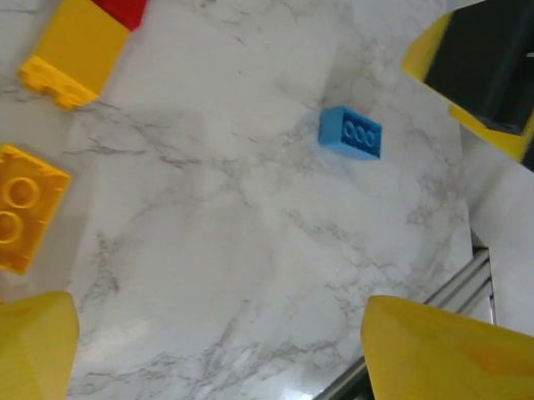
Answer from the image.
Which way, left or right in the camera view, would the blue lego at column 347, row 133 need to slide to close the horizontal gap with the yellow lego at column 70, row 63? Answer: left
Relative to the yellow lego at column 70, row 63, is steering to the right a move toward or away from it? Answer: away from
